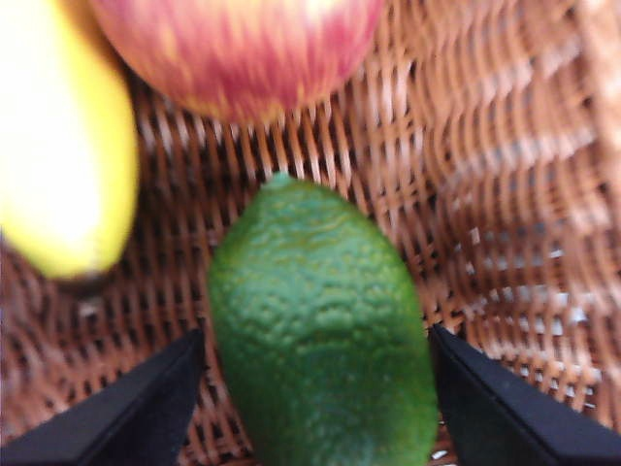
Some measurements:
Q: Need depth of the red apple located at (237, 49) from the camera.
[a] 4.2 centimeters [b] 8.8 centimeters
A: b
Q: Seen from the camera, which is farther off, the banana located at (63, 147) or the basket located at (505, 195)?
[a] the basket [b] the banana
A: a
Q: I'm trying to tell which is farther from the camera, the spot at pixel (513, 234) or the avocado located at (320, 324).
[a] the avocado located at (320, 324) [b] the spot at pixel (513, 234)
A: b
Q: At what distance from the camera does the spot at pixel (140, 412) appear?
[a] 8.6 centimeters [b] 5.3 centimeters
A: a
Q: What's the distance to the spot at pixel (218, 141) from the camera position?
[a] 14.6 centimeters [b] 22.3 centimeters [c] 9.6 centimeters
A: a
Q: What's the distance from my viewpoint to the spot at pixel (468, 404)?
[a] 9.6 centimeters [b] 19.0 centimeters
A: a
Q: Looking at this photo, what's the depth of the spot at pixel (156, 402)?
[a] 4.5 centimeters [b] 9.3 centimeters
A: b
